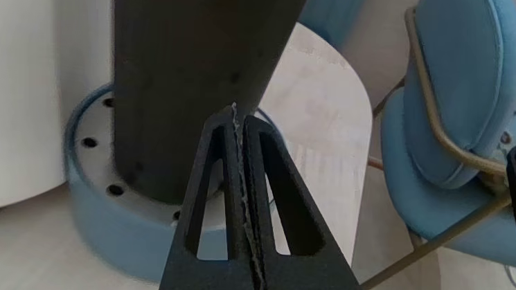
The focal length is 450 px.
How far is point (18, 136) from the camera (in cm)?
21.5
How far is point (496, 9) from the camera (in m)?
0.587
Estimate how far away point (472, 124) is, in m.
0.644
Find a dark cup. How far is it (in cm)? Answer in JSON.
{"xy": [235, 7], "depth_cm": 14.0}
